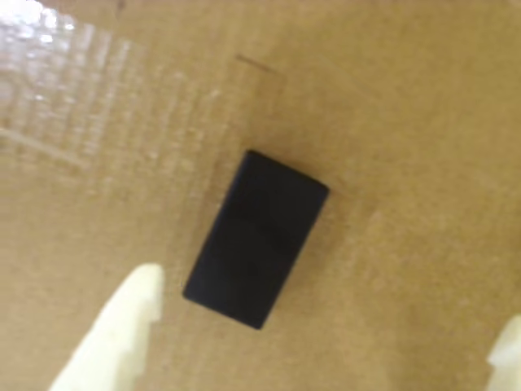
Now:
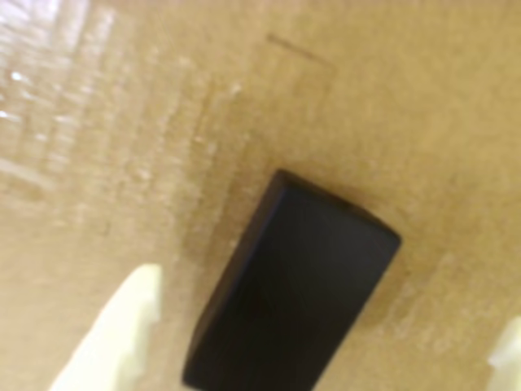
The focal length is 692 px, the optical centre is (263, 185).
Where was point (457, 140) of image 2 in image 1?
[376, 126]
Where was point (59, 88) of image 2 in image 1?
[92, 95]
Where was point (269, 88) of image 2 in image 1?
[239, 92]
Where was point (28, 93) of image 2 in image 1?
[69, 98]
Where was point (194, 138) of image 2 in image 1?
[188, 128]
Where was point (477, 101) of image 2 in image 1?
[389, 97]
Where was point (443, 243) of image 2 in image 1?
[371, 203]
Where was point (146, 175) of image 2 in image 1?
[155, 156]
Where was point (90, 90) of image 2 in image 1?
[114, 96]
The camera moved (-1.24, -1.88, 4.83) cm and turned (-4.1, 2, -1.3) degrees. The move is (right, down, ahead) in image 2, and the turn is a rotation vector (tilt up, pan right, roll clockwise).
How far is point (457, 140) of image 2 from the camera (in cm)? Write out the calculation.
Same point in image 1: (376, 126)
Lens distortion: small
With the camera's turn undone = (376, 126) rotated by (4.1, -2, 1.3) degrees = (354, 78)
Parallax in x = 354 - 457 = -103 px
Pixels from centre = 354 - 263 = 91 px
Depth = (focal length · move right - pixels from centre · move ahead) / parallax = (692 · (-1.24) - 91 · 4.83) / (-103) = (-858.08 - 439.53) / (-103) = -1297.61 / (-103) = 12.6 cm
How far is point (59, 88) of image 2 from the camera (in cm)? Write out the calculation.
Same point in image 1: (92, 95)
Lens distortion: small
With the camera's turn undone = (92, 95) rotated by (4.1, -2, 1.3) degrees = (67, 39)
Parallax in y = 39 - 88 = -49 px
Pixels from centre = 39 - 185 = -146 px
Depth = (focal length · move down - pixels from centre · move ahead) / parallax = (692 · (-1.88) - (-146) · 4.83) / (-49) = (-1300.96 - (-705.18)) / (-49) = -595.78 / (-49) = 12.2 cm
